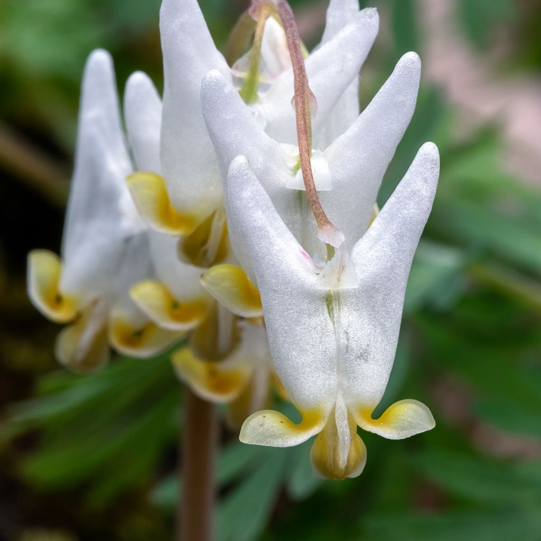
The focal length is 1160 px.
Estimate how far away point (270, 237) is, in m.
0.057
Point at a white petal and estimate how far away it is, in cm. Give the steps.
Position in the image: (384, 281)
Opposite edges: (352, 409), (423, 145)
Apparent size = sqrt((423 - 352)^2 + (409 - 145)^2) = 273 px
Actual size ≈ 1.3 cm
Depth = focal length * actual size / apparent size = 1160 * 1.3 / 273 = 5.5 cm
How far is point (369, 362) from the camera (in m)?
0.056
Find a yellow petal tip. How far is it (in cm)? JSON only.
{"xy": [167, 307], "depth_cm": 7.1}
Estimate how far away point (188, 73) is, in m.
0.064
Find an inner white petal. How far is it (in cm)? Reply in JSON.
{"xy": [342, 430], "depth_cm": 5.7}
